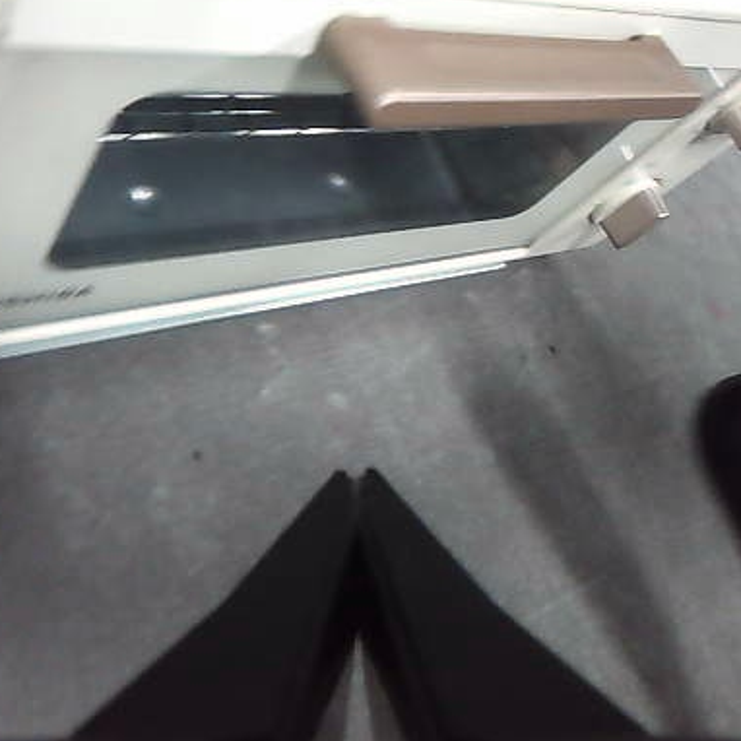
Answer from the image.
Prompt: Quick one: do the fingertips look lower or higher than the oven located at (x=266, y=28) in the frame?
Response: The fingertips are lower in the frame.

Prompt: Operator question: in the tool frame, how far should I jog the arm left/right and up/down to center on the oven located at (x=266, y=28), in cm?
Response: Shift 2.2 centimetres left and 5.5 centimetres up.

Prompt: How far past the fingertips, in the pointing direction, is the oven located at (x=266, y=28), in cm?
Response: Roughly 10.6 centimetres ahead of the tips.

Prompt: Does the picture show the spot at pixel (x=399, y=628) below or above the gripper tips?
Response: In the picture, the spot at pixel (x=399, y=628) is below the gripper tips.

